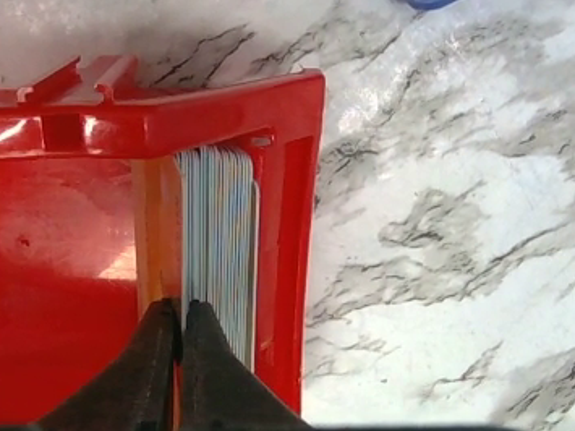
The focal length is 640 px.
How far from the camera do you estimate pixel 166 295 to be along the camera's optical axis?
0.487ft

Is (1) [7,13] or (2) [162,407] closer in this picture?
(2) [162,407]

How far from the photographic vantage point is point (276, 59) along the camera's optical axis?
191 millimetres

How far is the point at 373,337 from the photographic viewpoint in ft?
0.76

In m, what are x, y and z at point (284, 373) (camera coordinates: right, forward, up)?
(-0.001, 0.190, -0.047)

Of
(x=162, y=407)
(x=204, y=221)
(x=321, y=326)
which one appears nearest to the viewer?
(x=162, y=407)

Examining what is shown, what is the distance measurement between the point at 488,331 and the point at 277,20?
0.13 meters

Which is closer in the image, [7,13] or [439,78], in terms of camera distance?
[7,13]

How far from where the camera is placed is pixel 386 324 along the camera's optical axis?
23.0cm

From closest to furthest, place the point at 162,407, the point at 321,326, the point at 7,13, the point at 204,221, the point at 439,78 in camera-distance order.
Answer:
the point at 162,407 → the point at 204,221 → the point at 7,13 → the point at 439,78 → the point at 321,326

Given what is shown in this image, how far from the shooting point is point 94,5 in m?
0.18

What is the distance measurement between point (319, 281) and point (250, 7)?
0.09 meters

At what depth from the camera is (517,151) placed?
0.692 feet

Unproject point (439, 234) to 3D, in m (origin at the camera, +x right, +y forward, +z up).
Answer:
(0.050, 0.219, -0.006)

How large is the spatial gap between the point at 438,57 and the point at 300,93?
6.4 cm

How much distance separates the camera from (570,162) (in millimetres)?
214

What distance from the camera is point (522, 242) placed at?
22.3 centimetres

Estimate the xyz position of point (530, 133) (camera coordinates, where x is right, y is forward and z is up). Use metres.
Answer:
(0.075, 0.209, 0.026)

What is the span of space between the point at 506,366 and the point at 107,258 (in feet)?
0.49

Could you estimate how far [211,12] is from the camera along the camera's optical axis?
0.604ft

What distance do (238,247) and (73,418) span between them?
7.3 centimetres
